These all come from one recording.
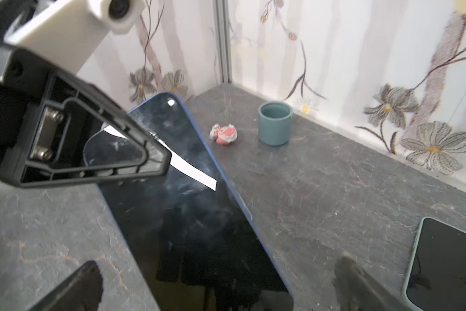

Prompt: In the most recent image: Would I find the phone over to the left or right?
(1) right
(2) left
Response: 1

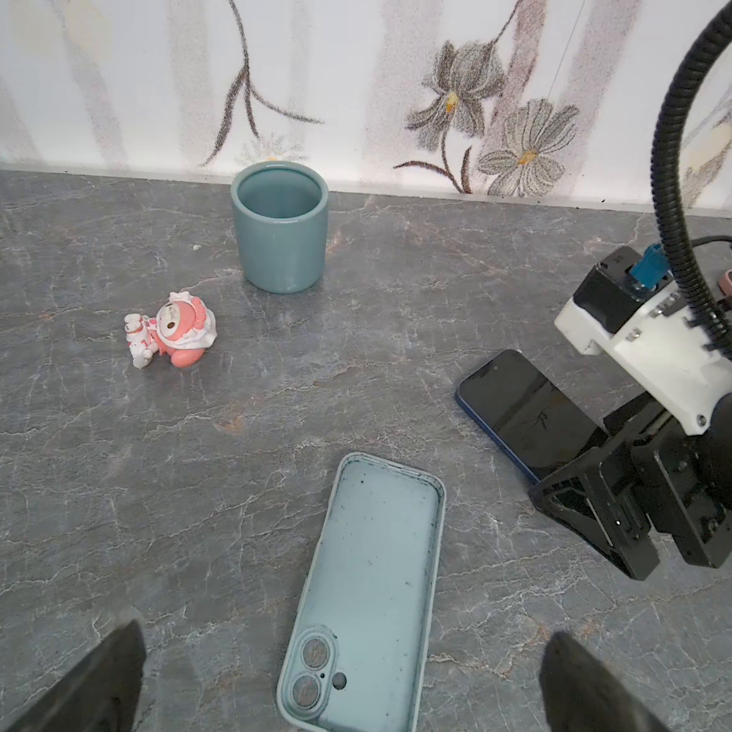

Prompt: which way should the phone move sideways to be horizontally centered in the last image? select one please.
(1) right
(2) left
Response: 2

